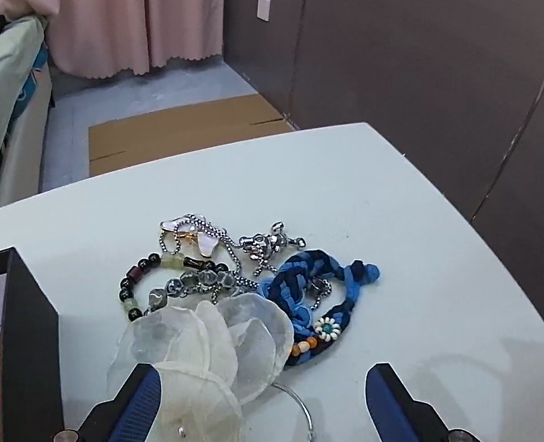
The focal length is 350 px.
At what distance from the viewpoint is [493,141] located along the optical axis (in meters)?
0.508

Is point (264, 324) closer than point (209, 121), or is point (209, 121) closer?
point (264, 324)

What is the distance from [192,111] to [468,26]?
95.8cm

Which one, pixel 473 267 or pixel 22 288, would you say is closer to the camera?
pixel 22 288

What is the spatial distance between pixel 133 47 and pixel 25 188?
3.023 feet

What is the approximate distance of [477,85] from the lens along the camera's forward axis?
505mm

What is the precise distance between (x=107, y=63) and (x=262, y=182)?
142.2cm

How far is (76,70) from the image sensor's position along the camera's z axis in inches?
49.26

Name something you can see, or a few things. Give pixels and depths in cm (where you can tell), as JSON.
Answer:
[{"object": "black box", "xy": [26, 336], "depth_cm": 11.3}, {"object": "tangled chains", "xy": [235, 263]}]

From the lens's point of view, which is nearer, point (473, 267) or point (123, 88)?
point (473, 267)

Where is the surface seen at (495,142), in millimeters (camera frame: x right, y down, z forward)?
(383, -150, 505)

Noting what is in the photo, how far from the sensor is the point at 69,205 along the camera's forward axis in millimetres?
221

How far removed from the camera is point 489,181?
0.536m

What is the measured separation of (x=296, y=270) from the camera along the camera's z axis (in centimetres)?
17.2

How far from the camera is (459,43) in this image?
0.507m

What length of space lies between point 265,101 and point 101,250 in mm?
1199

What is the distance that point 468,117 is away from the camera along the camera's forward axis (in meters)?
0.543

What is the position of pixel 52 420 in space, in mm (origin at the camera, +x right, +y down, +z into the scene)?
(-96, 82, 110)
